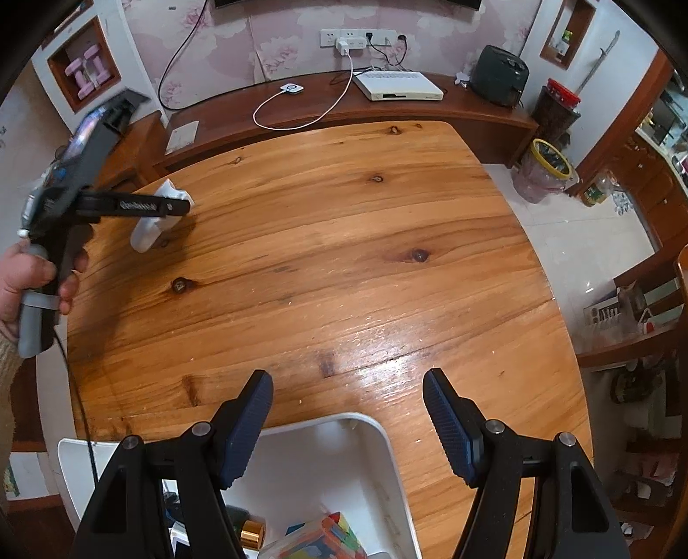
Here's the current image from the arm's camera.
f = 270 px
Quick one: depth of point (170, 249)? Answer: Roughly 26.7 centimeters from the viewpoint.
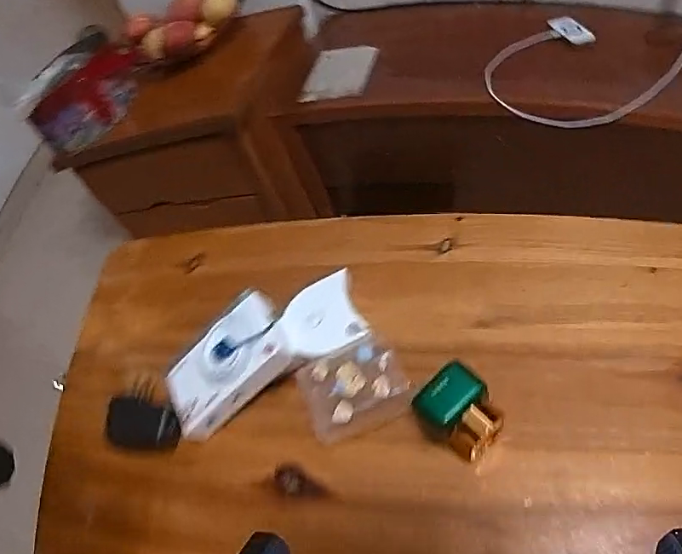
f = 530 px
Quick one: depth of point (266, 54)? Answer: Roughly 93.9 centimeters from the viewpoint.
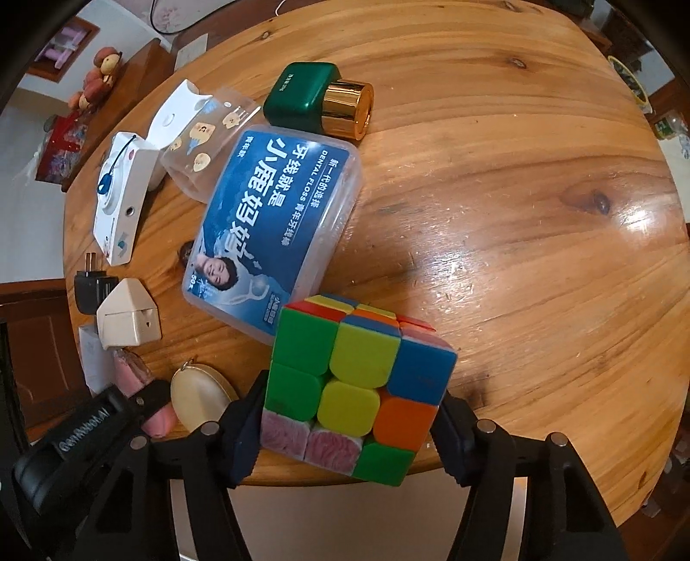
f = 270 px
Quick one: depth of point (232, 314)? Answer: Roughly 10.1 centimeters from the viewpoint.
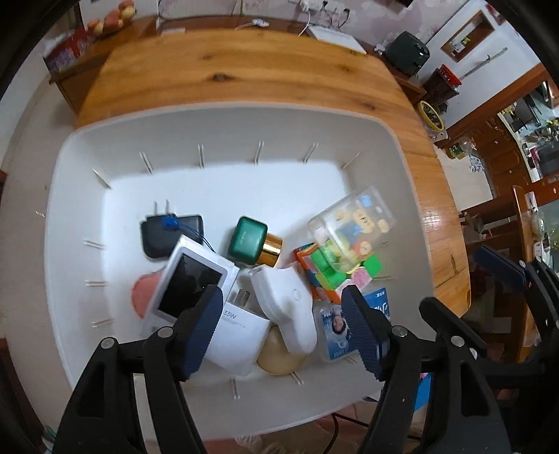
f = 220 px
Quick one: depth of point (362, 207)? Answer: Roughly 15.2 centimeters from the viewpoint.
